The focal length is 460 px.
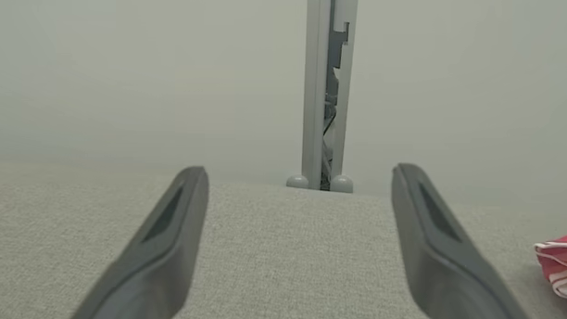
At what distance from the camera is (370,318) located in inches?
12.41

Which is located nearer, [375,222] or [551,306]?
[551,306]

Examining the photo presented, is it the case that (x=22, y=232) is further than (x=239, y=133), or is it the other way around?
(x=239, y=133)

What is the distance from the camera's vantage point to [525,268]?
37.3cm

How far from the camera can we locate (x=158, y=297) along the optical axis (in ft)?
0.276

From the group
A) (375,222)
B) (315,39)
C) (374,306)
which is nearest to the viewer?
(374,306)

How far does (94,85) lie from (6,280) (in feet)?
1.591

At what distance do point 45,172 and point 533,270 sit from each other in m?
0.490

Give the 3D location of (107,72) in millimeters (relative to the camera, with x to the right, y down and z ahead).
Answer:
(-290, -143, 747)

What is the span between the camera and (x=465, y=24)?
64.9 cm

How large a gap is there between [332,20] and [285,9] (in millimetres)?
74

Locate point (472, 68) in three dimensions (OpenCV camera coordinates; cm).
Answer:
(28.9, -13.8, 67.5)

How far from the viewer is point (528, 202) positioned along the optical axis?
2.463 feet

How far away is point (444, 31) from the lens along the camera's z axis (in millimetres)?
658

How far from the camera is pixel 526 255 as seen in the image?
0.391m

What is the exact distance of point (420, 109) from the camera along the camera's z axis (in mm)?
720

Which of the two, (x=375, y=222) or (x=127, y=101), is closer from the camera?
(x=375, y=222)

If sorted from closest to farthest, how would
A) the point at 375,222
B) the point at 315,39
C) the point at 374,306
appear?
the point at 374,306, the point at 375,222, the point at 315,39

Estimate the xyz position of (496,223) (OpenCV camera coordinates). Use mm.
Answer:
(204, 61, 442)

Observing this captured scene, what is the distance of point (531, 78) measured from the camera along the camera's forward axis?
0.666m

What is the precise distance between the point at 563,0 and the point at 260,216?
0.531 meters

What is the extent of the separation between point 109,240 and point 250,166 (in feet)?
1.377

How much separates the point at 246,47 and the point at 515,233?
1.504 ft
